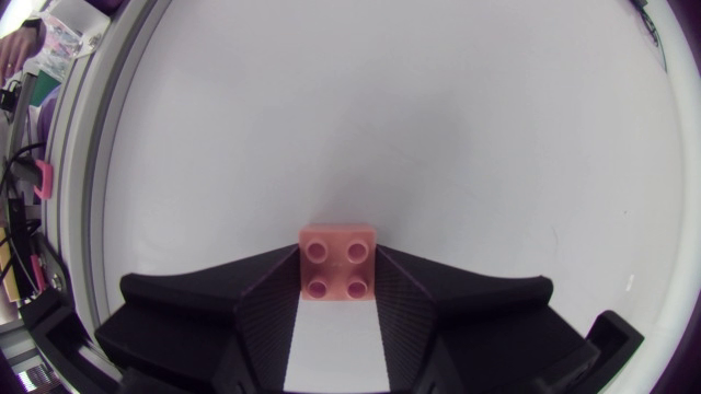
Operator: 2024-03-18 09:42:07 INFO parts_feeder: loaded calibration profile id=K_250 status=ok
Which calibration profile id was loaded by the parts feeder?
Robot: K_250
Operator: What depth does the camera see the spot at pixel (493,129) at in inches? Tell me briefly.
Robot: Roughly 4.6 in.
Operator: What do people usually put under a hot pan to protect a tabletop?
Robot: A trivet or heatproof mat
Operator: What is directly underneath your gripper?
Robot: A plain white surface
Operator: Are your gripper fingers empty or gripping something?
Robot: Gripping something
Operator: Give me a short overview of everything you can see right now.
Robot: My two black gripper fingers are holding a salmon-pink brick with four studs above a plain white surface. The surface is mostly bare, with a metallic-looking edge along the left. Beyond that edge is a jumble of items, including dark cables and something bright pink.
